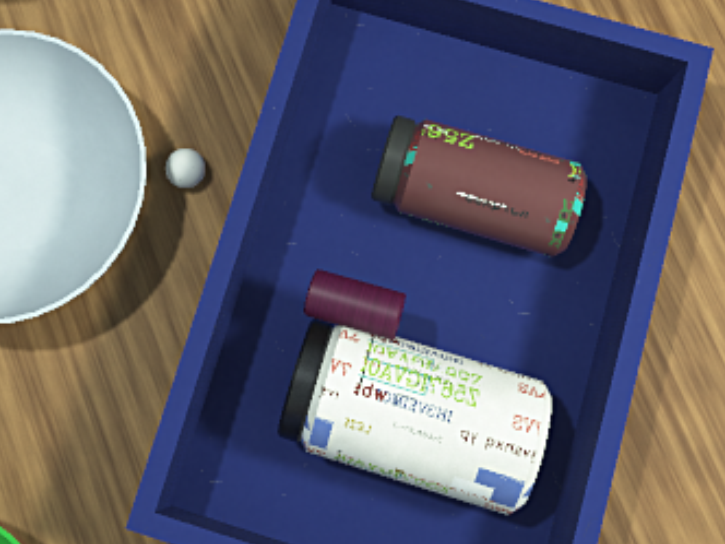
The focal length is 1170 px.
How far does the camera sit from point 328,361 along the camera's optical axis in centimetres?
69.6

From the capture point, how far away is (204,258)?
784 mm

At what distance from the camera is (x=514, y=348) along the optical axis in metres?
0.778

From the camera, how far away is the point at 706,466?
774 mm

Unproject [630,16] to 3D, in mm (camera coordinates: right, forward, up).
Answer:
(187, 815, 179)

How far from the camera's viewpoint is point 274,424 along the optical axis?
768 mm

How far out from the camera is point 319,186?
0.790m

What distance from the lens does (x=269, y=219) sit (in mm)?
786

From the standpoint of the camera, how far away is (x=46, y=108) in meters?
0.782

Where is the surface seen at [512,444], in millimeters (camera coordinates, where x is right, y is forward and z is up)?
(85, 689, -98)

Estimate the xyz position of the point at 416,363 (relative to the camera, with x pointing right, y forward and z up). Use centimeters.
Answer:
(3.1, 70.3, -5.3)

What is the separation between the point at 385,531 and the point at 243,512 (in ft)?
0.297

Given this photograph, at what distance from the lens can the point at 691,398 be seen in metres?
0.780
